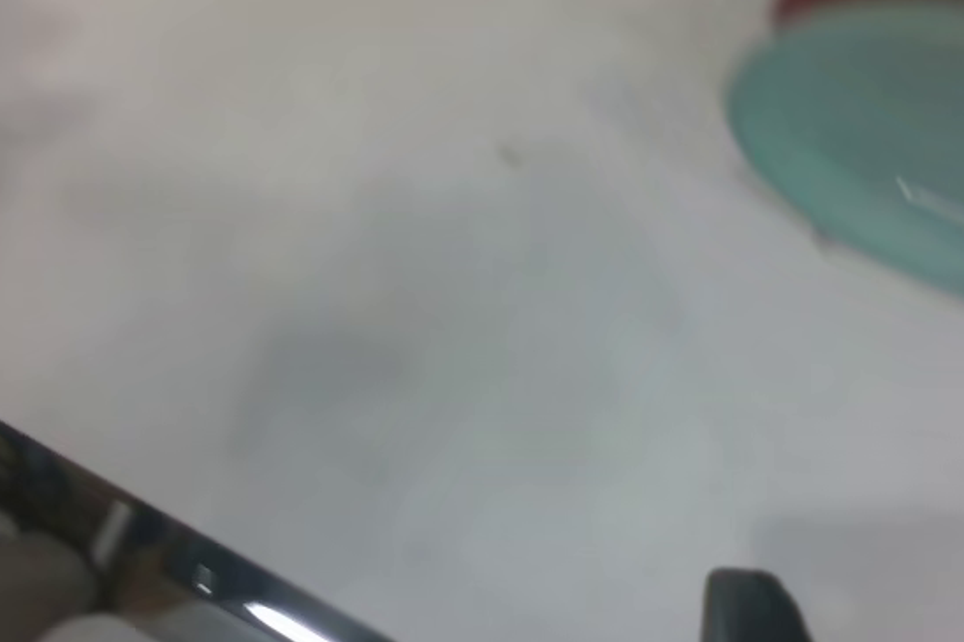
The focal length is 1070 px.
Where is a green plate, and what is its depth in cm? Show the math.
Position in the image: (885, 115)
Opposite edges: (882, 2), (882, 259)
Apparent size = 259 - 2 = 257 px
Real size ≈ 11.2 cm
Distance from the camera = focal length × real size / apparent size = 1070 × 11.2 / 257 = 46.6 cm
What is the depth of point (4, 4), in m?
0.62
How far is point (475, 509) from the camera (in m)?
0.52
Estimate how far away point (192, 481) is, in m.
0.55
